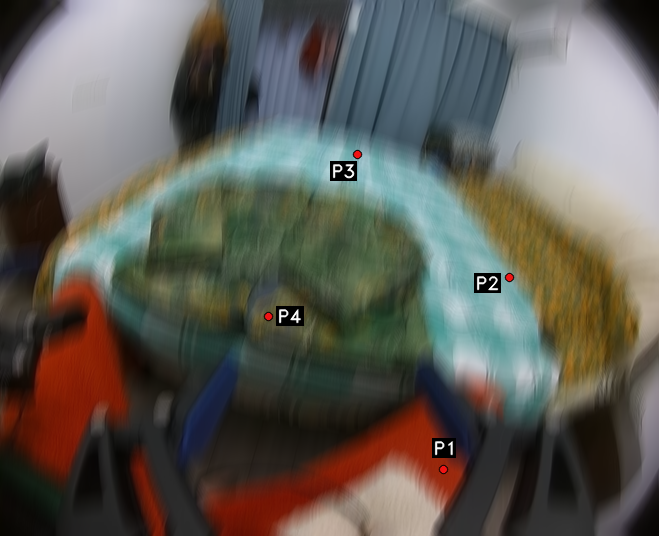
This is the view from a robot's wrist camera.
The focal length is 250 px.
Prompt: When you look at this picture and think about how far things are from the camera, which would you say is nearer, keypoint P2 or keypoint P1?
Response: keypoint P1

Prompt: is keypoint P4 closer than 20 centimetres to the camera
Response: nope

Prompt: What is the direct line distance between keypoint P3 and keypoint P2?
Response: approximately 112.3 centimetres

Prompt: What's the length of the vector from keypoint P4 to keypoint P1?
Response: approximately 28.2 centimetres

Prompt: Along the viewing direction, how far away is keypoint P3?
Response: approximately 138.6 centimetres

